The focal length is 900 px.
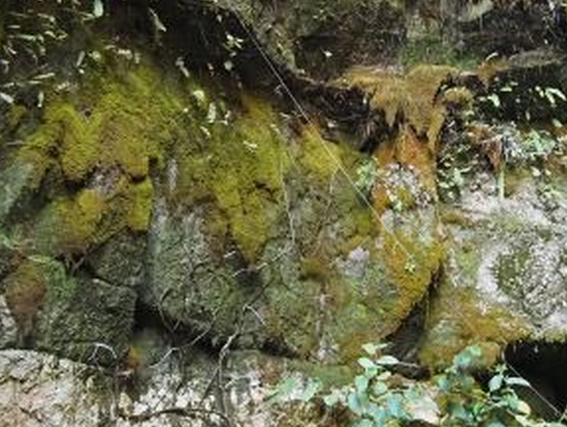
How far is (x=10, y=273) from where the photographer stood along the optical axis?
15.2 feet

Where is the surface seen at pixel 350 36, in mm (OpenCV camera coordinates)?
(477, -1234, 6318)

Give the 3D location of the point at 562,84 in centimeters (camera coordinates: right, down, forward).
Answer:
(198, -92, 629)

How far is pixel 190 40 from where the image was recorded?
18.1ft

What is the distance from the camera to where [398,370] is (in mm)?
5336

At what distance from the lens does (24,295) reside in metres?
4.64

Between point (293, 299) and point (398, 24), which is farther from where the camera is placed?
point (398, 24)

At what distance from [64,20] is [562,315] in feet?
11.0

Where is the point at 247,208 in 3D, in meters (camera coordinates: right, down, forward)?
(-0.21, -0.03, 5.47)

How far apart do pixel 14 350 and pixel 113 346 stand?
0.51m

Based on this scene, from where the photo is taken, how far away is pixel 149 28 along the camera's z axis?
5.39 metres

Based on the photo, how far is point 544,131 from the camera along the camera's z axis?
246 inches

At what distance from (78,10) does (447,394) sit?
10.1 ft

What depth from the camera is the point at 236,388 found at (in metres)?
5.09

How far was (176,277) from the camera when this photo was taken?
5.13m

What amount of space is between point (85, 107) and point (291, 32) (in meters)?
1.60

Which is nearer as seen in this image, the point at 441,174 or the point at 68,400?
the point at 68,400

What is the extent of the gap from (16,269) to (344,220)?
2058mm

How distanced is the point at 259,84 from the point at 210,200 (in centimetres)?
94

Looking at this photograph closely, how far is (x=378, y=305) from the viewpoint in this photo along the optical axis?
539cm
